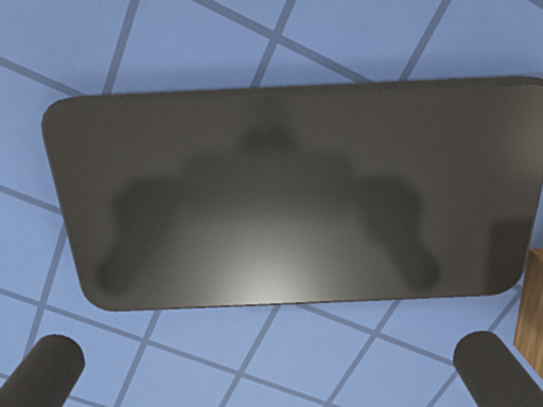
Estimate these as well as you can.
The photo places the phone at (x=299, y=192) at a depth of 11.8 centimeters.
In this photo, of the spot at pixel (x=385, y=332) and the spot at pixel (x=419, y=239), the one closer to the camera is the spot at pixel (x=419, y=239).
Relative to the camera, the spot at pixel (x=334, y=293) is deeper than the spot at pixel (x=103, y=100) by 2.2 centimeters.
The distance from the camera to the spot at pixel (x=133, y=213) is 12.0 centimeters.
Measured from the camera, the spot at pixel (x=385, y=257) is 12.6 centimeters away.
